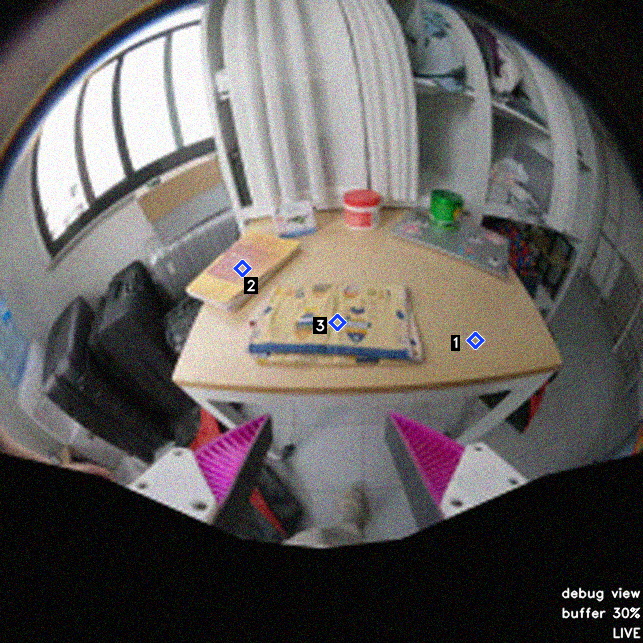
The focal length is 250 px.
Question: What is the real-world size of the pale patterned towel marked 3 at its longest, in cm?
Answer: 27.6

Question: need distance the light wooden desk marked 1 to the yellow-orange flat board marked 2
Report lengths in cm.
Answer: 47.9

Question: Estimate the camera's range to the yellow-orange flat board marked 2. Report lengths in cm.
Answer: 52.2

